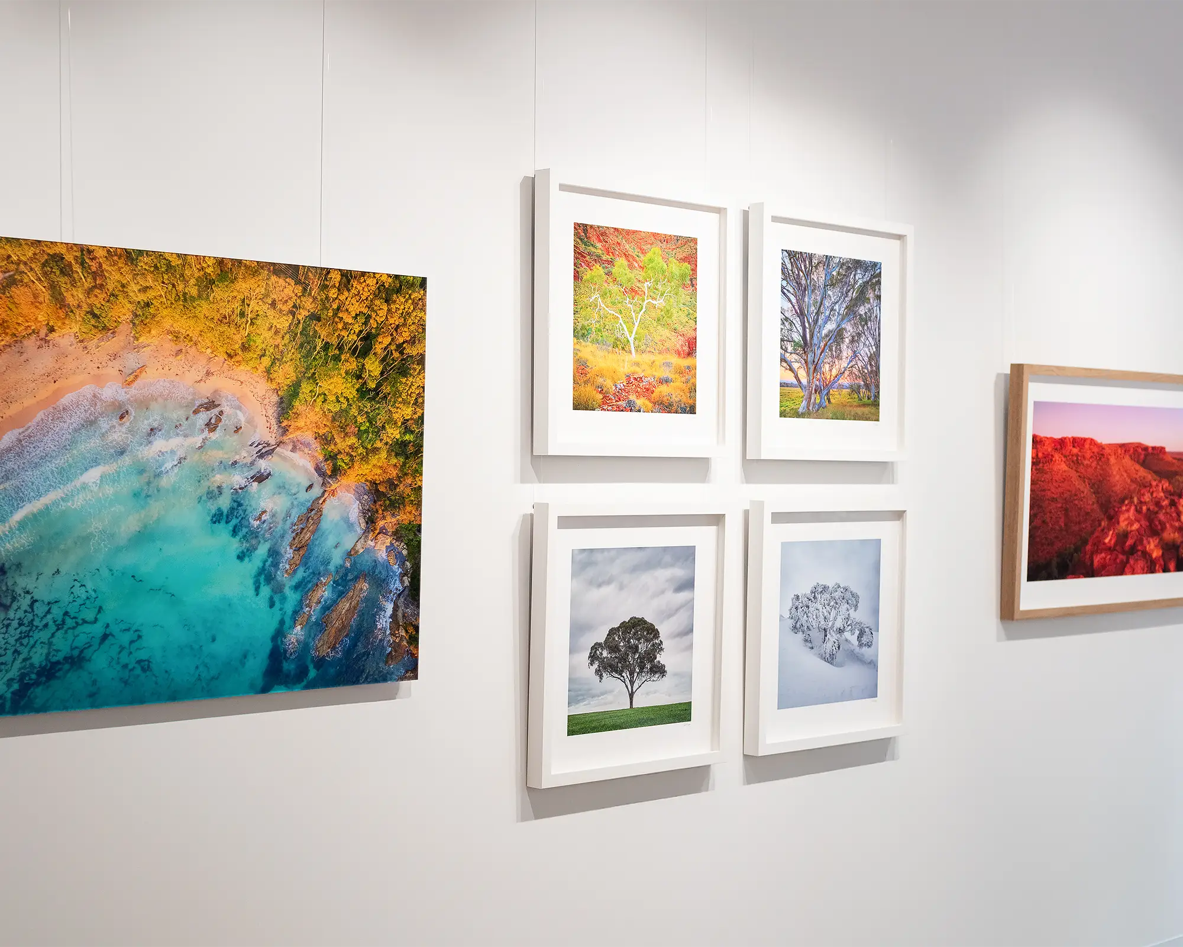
Q: Tell me how far into the scene the white picture frame at column 559, row 325 sits, measured from the camera. Give it in feet.
A: About 8.8 feet
Q: distance from camera to the framed photograph at column 626, row 322 in feet?
A: About 9.0 feet
Q: Of the point at column 734, row 467 and the point at column 1049, row 230, which lies nearer to the camera?
A: The point at column 734, row 467
Q: Can you measure the framed photograph at column 626, row 322 to the white picture frame at column 559, row 325 in feet?
A: About 0.5 feet
Q: Depth to the point at column 468, row 439, please. Give it in feet.
A: About 8.7 feet
Q: Distance between the point at column 734, row 467 and the point at column 1049, row 230 please
Give it in feet.
A: About 3.5 feet
